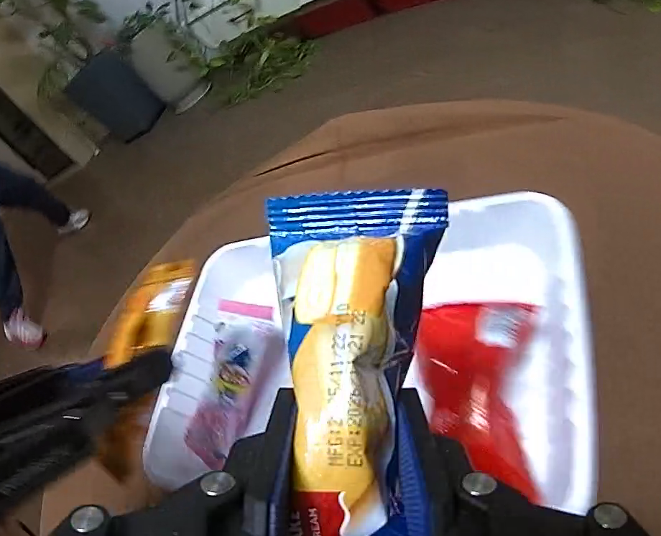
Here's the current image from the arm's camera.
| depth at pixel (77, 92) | 80.1 inches |
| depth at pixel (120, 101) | 82.4 inches |
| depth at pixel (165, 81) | 79.0 inches |
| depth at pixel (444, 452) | 3.4 inches |
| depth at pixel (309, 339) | 4.3 inches |
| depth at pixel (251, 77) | 73.7 inches |
